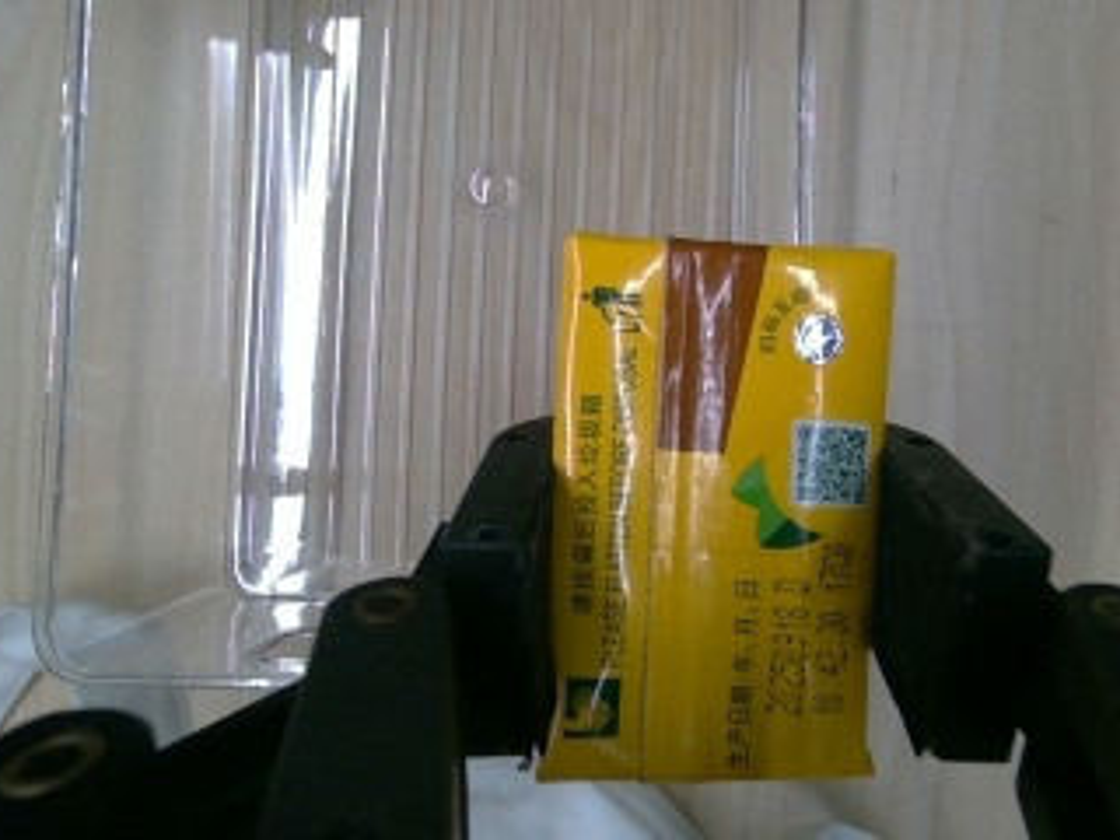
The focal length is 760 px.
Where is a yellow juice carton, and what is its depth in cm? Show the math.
Position in the image: (722, 337)
Endpoints: (703, 779), (729, 247)
Span in the image = √((729 - 703)² + (779 - 247)²) = 533 px
True span ≈ 5.3 cm
Distance from the camera = focal length · true span / span in the image = 760 · 5.3 / 533 = 7.6 cm
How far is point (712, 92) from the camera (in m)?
0.24
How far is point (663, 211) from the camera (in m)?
0.24
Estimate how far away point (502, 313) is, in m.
0.24
